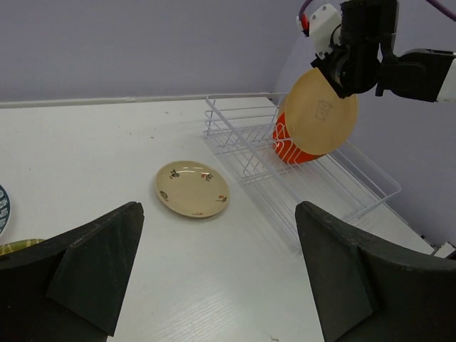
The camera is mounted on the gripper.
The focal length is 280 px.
Q1. How wide should I open the fingers to get around the cream bird plate seen at (192, 189)? Use cm.
A1. roughly 15.1 cm

Q2. Is the cream bird plate seen at (192, 189) or is the dish rack the farther one from the camera?
A2. the dish rack

